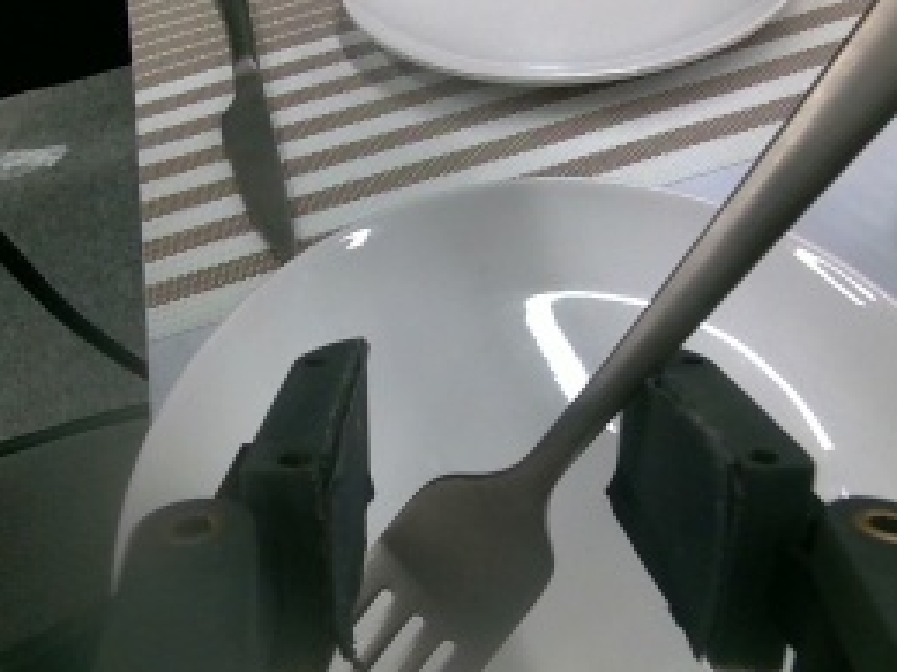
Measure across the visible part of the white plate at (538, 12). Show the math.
Actual size ≈ 17.2 cm
Opposite edges: (348, 10), (777, 10)
Size in pixels = 777 - 348 = 429 px
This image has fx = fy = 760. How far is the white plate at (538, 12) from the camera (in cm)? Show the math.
Distance = focal length * actual size / size in pixels = 760 * 17.2 / 429 = 30.5 cm
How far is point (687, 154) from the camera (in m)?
0.266
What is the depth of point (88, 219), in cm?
134.3
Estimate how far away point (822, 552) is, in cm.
6.7
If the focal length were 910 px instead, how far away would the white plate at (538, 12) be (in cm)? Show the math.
Distance = focal length * actual size / size in pixels = 910 * 17.2 / 429 = 36.5 cm
